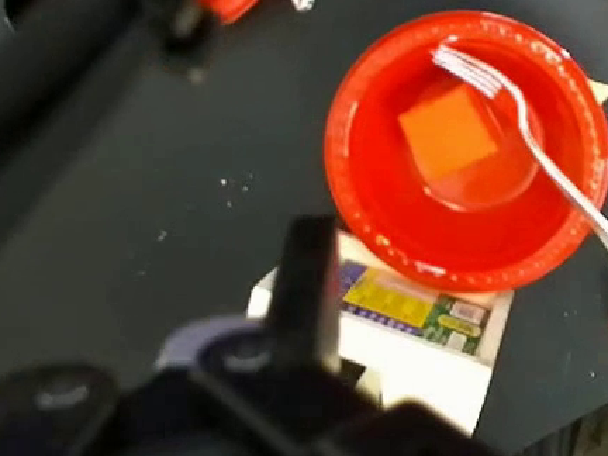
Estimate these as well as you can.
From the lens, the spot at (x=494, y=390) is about 0.707 m away.
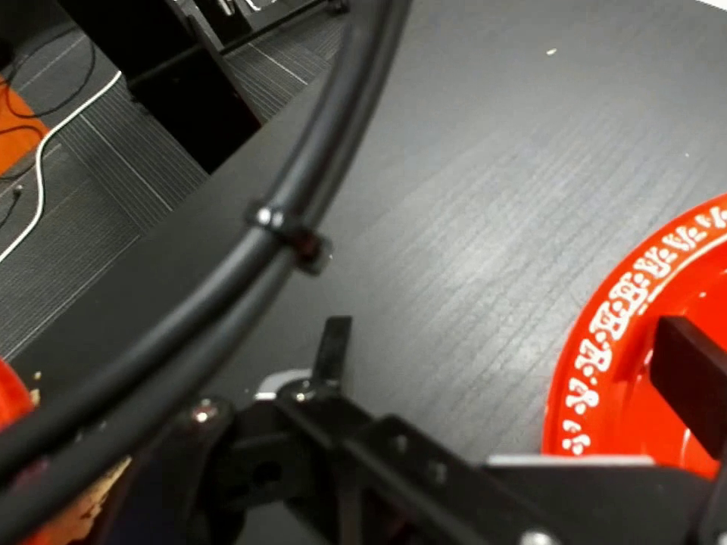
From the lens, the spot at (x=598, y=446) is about 0.137 m away.
